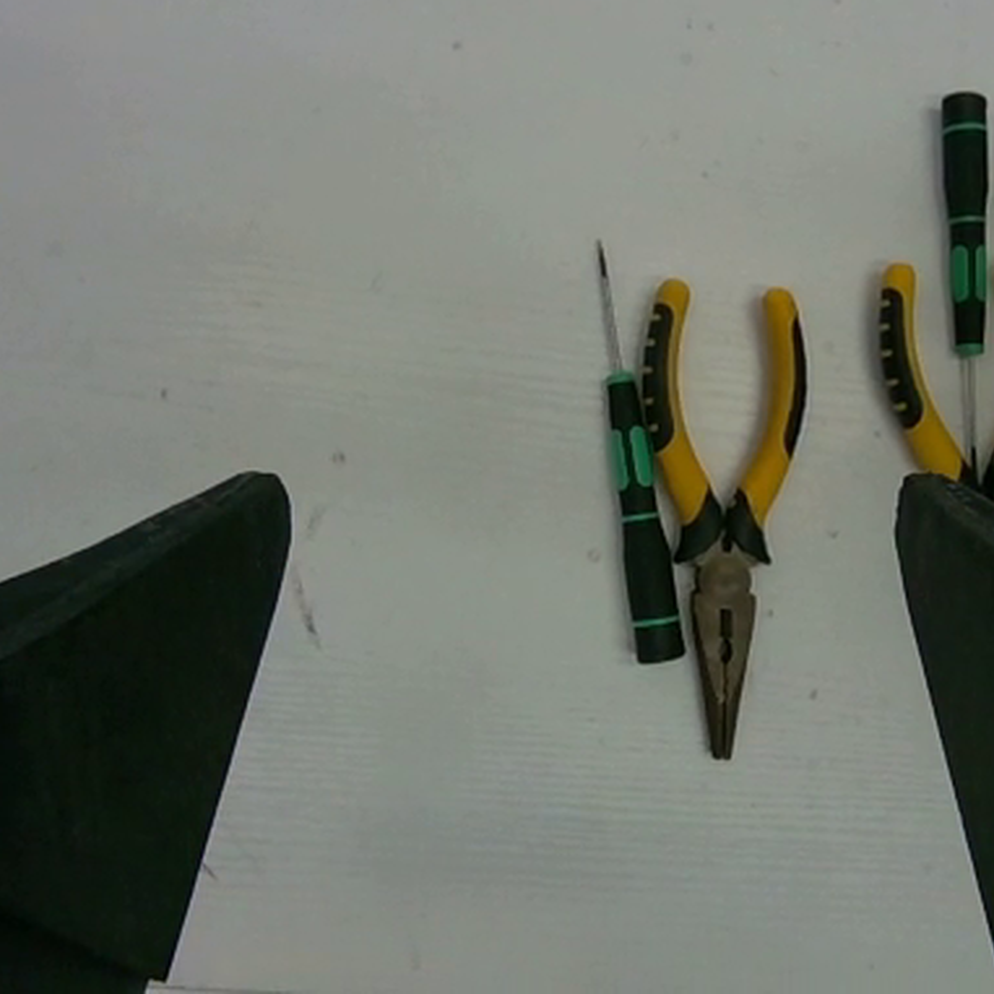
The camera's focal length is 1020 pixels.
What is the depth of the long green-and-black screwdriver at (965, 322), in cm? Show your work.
Physical span ≈ 13.4 cm
Opposite edges: (965, 92), (965, 459)
Span in pixels = 459 - 92 = 367 px
Depth = focal length * physical span / span in pixels = 1020 * 13.4 / 367 = 37.2 cm
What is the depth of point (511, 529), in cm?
34.0
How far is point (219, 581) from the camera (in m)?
0.126
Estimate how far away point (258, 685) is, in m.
0.323
